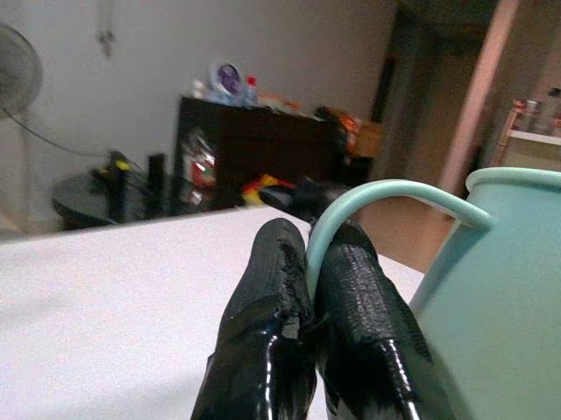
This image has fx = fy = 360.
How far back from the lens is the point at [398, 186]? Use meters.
0.088 meters
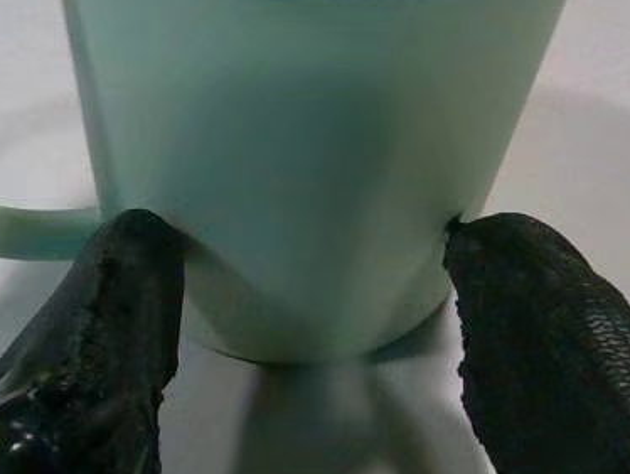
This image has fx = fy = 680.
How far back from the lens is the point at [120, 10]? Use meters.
0.073 meters
